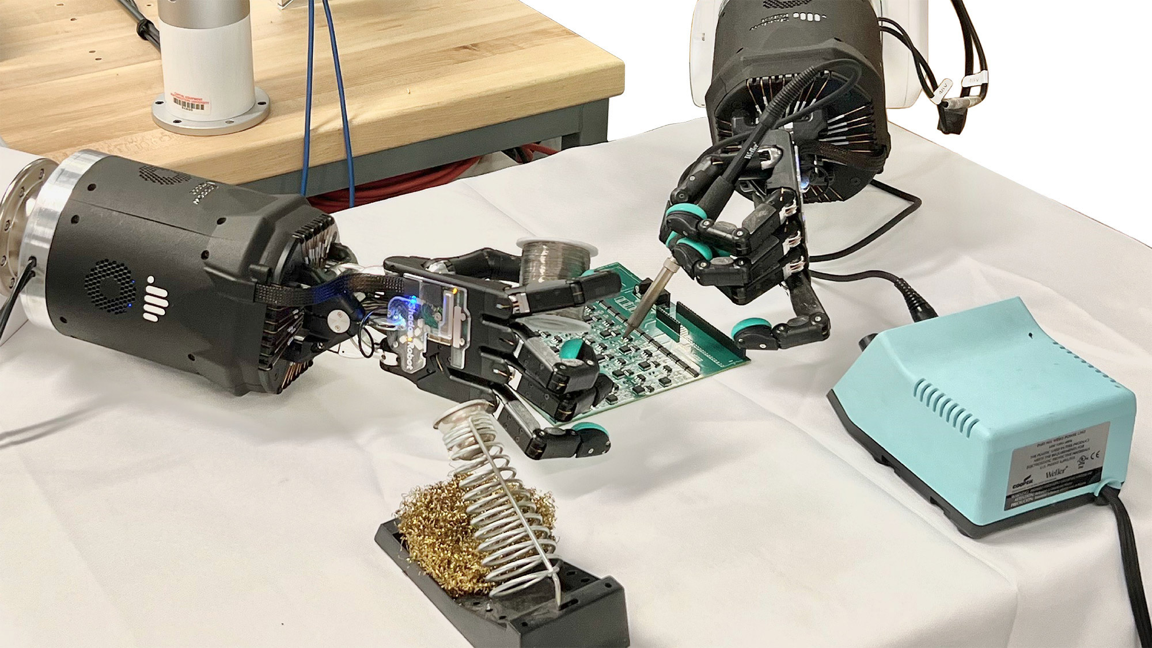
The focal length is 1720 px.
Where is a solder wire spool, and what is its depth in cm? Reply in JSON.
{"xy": [555, 269], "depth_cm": 123.7}
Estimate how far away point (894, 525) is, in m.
1.210
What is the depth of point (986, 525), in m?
1.196
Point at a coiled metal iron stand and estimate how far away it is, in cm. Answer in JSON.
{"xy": [496, 502], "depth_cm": 112.0}
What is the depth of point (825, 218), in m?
1.556
